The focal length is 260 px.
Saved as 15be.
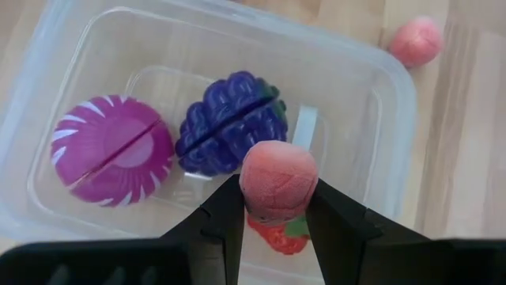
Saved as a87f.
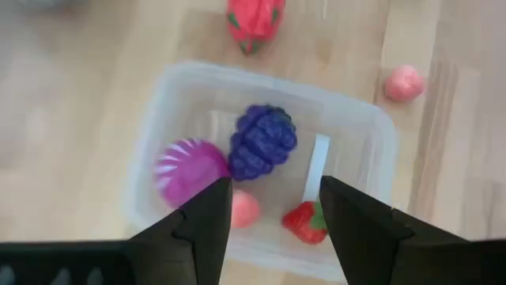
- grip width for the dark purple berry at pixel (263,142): 5 cm.
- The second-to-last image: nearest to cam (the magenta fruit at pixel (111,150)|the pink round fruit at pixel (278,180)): The pink round fruit.
